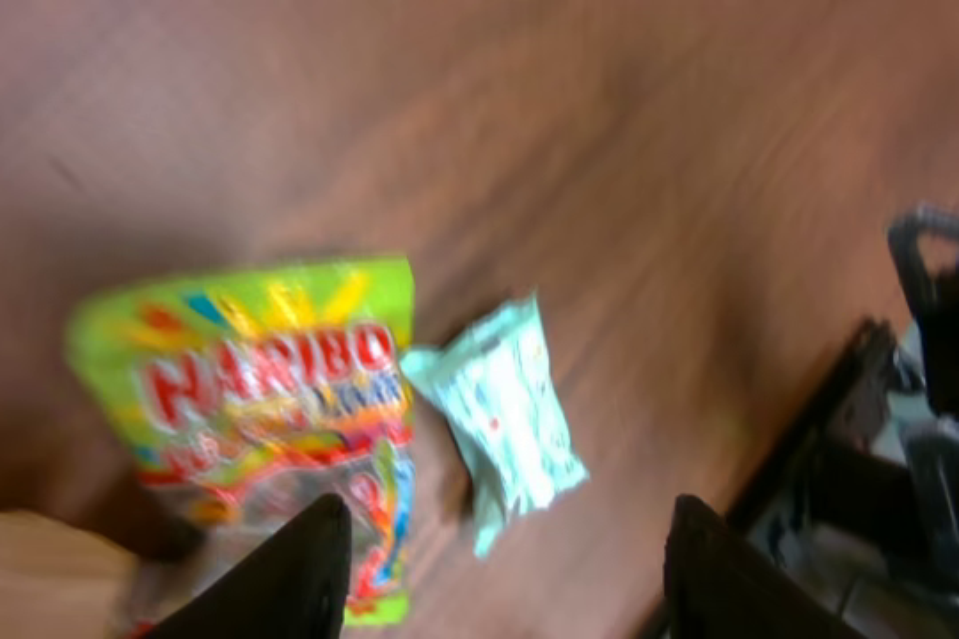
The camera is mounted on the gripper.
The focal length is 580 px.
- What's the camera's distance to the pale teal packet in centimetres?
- 27.6 cm.
